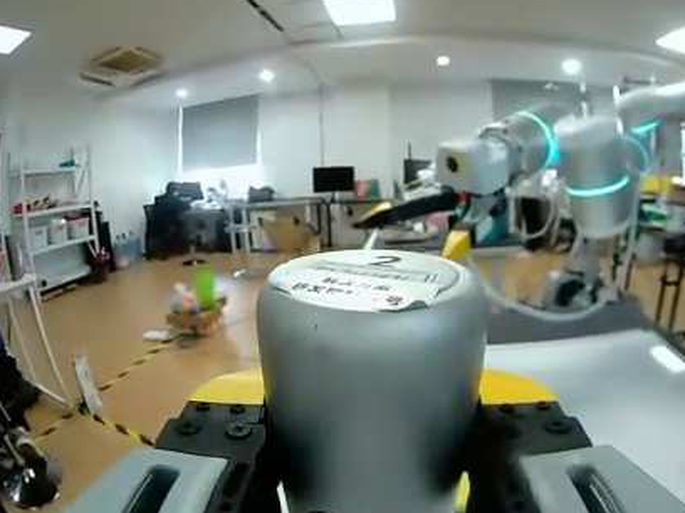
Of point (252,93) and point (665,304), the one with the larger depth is point (252,93).
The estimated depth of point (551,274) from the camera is 219 cm.
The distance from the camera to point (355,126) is 495 cm.
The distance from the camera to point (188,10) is 233 cm.
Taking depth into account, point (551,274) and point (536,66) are 326 cm apart.
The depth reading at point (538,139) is 44 cm.
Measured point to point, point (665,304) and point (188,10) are 465 cm apart.
